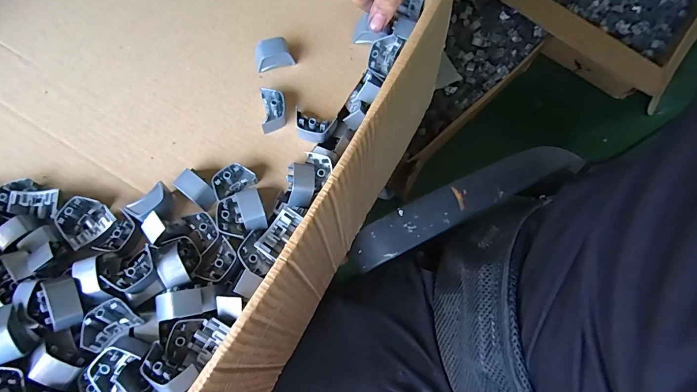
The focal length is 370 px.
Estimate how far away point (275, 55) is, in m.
0.346
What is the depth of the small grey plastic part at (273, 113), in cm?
34.1
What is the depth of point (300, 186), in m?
0.305
